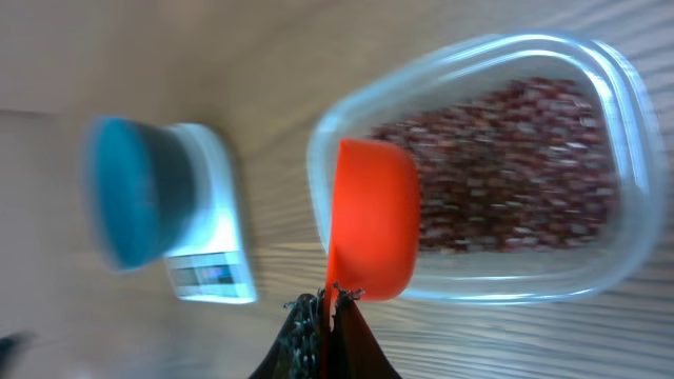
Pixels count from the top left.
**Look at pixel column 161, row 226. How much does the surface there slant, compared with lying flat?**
74 deg

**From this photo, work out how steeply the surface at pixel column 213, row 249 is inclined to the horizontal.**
7 deg

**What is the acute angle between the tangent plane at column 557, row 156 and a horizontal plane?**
10 deg

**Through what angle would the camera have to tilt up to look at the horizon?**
51 deg

